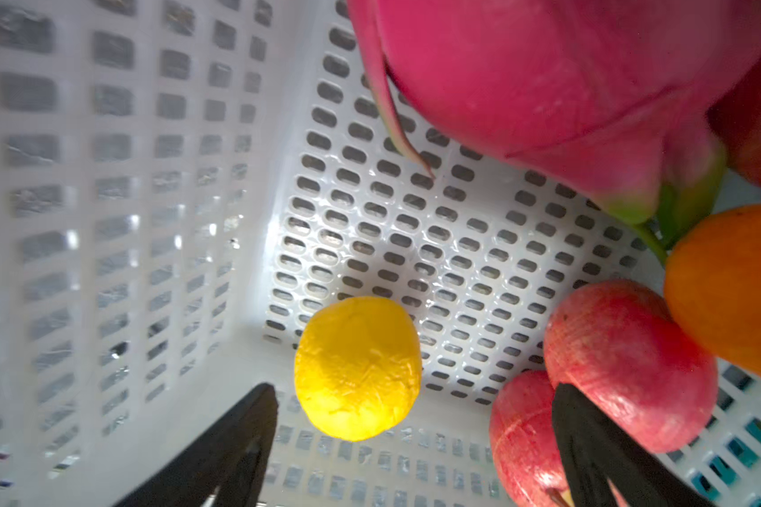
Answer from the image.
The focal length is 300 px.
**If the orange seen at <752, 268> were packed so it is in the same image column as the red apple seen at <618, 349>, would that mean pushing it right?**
No

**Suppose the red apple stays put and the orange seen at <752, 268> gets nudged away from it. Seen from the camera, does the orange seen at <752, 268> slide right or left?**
Right

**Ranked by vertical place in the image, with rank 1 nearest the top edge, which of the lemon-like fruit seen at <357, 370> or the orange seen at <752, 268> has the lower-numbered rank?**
The orange

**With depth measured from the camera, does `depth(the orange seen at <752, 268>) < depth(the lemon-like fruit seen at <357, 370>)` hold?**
Yes

